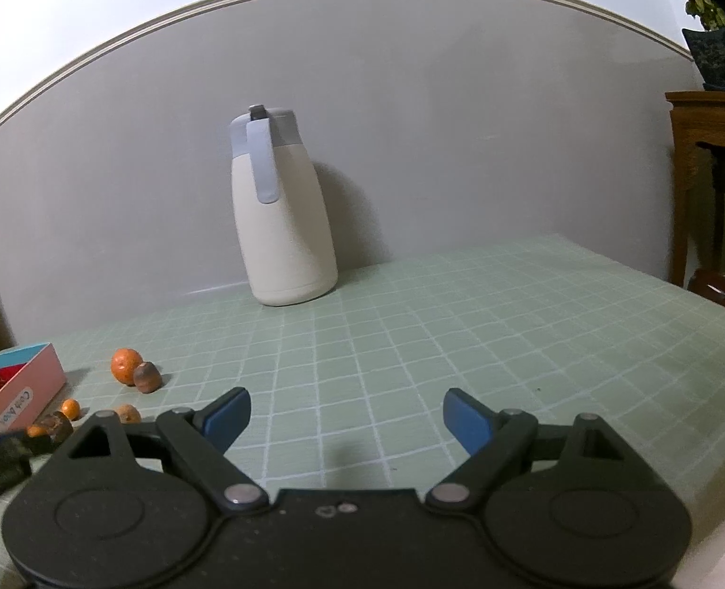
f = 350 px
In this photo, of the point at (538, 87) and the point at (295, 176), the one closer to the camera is the point at (295, 176).
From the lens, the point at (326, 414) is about 0.25 m away.
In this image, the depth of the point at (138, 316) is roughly 0.56 m.
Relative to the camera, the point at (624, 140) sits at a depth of 0.58 m.
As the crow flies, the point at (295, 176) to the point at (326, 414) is 0.31 m.
